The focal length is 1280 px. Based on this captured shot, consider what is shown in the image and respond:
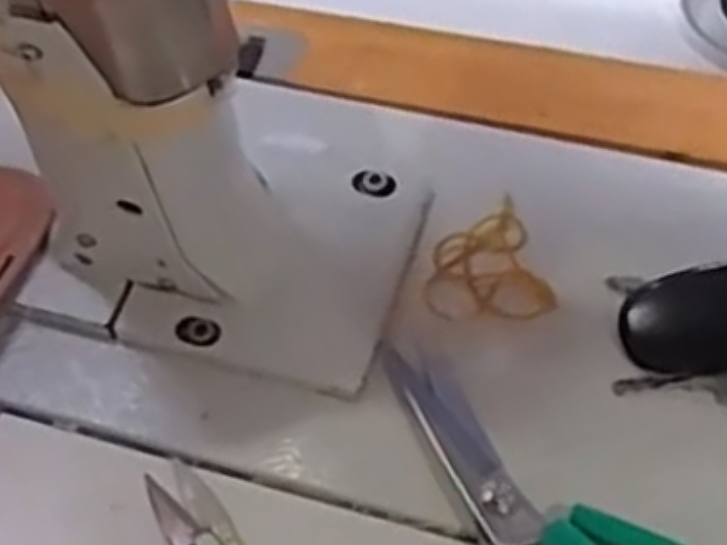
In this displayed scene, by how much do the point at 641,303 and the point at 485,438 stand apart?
80 millimetres

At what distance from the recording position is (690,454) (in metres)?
0.453

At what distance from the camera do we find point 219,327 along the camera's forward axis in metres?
0.483

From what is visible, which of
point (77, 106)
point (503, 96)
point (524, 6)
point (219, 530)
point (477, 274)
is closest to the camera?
point (77, 106)

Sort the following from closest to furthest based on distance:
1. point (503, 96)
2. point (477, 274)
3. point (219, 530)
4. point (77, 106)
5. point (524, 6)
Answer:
point (77, 106), point (219, 530), point (477, 274), point (503, 96), point (524, 6)

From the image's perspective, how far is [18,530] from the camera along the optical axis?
0.448m

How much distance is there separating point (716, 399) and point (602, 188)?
0.333 ft

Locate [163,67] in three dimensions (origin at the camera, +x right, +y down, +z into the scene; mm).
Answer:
(-61, -62, 390)

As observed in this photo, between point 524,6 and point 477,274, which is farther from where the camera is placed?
point 524,6

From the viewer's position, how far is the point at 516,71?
558 millimetres

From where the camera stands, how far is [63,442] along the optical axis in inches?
18.70

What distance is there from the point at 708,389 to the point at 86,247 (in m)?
0.235

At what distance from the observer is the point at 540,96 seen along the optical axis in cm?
54.8

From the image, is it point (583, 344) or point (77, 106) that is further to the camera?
point (583, 344)

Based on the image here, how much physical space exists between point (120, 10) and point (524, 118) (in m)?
0.222

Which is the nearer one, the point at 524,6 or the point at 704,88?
the point at 704,88

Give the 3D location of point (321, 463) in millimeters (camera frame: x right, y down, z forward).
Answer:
(-15, 69, 459)

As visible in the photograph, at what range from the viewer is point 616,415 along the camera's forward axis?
465 mm

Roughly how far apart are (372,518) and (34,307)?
0.520 feet

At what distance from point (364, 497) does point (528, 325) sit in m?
0.092

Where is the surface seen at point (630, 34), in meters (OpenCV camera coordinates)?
(0.123, -0.110, 0.606)

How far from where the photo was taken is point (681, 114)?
537 millimetres

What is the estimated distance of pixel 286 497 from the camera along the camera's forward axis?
1.491ft
